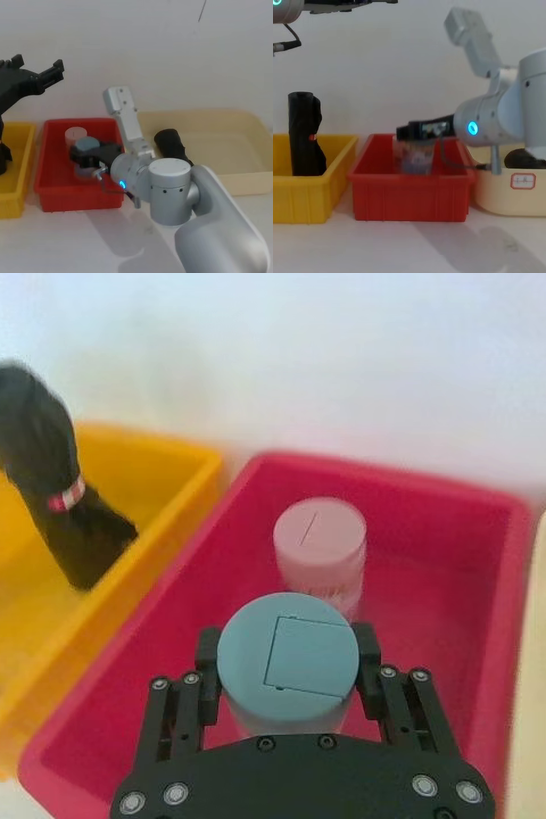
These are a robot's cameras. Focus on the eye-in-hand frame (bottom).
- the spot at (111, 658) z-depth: 21.5cm.
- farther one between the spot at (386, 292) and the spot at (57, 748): The spot at (386, 292).
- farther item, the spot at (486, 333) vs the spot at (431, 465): The spot at (431, 465).
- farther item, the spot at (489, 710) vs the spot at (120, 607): The spot at (120, 607).
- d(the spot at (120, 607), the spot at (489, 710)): 19.4cm.
